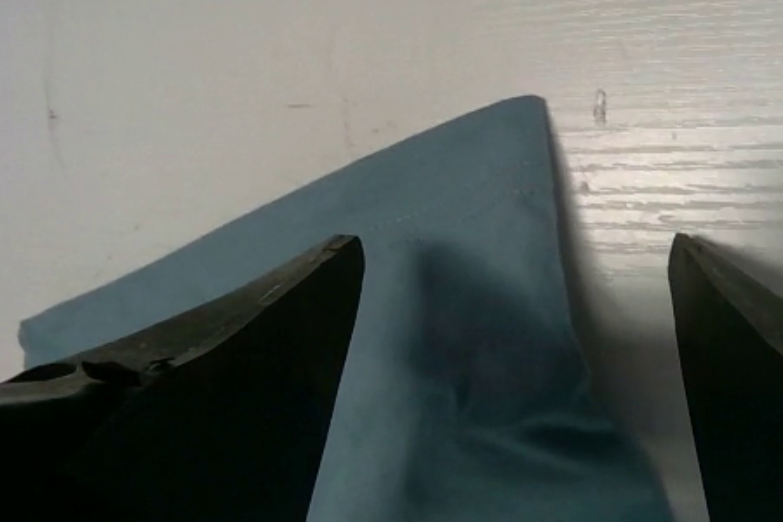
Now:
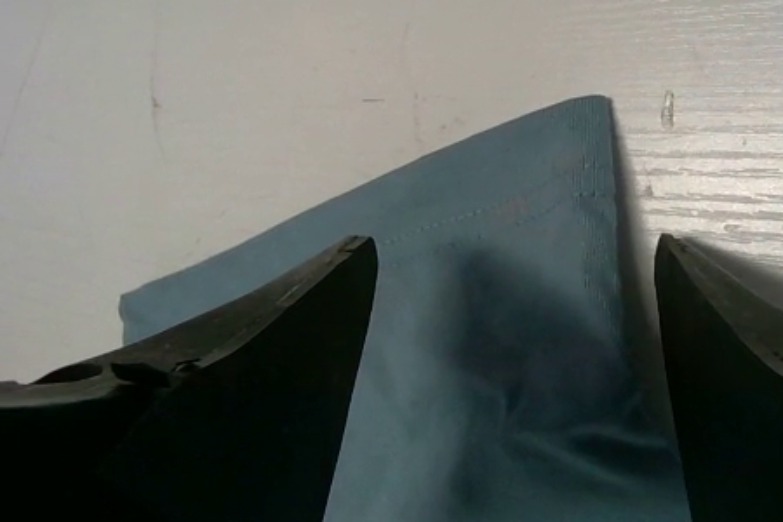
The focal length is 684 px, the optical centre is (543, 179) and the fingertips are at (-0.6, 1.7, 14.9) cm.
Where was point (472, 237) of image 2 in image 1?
[411, 240]
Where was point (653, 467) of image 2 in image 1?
[603, 450]
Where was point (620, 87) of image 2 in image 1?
[553, 87]
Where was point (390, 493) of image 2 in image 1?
[338, 498]
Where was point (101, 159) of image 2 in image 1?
out of view
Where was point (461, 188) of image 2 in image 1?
[399, 191]
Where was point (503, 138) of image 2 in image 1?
[441, 139]
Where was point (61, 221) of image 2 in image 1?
out of view
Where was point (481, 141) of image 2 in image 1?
[418, 143]
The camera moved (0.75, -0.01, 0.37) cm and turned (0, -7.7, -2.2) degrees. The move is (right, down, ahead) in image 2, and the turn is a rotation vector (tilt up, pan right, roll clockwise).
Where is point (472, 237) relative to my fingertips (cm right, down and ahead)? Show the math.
In image 1: (411, 240)
Lens distortion: small
With the camera's turn undone = (411, 240) rotated by (0, 7.7, 2.2) degrees = (502, 236)
Shift in x = 502 - 472 = 30 px
Pixels from centre = 502 - 543 = -41 px
Depth = (focal length × move right - pixels from centre × move ahead) / shift = (684 × 0.75 - (-41) × 0.37) / 30 = (513 - (-15.17)) / 30 = 528.17 / 30 = 17.6 cm
Right of the camera = (x - centre x) × depth / focal length = (472 - 543) × 17.6 / 684 = -1.8 cm
Down from the camera = (y - centre y) × depth / focal length = (237 - 179) × 17.6 / 684 = 1.5 cm
Offset = (right, down, depth) - fingertips = (-1.8, 1.5, 17.6) - (-0.6, 1.7, 14.9) = (-1.2, -0.2, 2.7) cm
If I closed now, would that point be between the fingertips? no
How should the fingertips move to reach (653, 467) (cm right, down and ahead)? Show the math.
In image 1: (603, 450)
Lens distortion: small
With the camera's turn undone = (603, 450) rotated by (0, 7.7, 2.2) degrees = (687, 459)
Shift in x = 687 - 653 = 34 px
Pixels from centre = 687 - 543 = 144 px
Depth = (focal length × move right - pixels from centre × move ahead) / shift = (684 × 0.75 - 144 × 0.37) / 34 = (513 - 53.28) / 34 = 459.72 / 34 = 13.5 cm
Right of the camera = (x - centre x) × depth / focal length = (653 - 543) × 13.5 / 684 = 2.2 cm
Down from the camera = (y - centre y) × depth / focal length = (467 - 179) × 13.5 / 684 = 5.7 cm
Offset = (right, down, depth) - fingertips = (2.2, 5.7, 13.5) - (-0.6, 1.7, 14.9) = (2.8, 4.0, -1.4) cm
If I closed now, would that point be between the fingertips? maybe
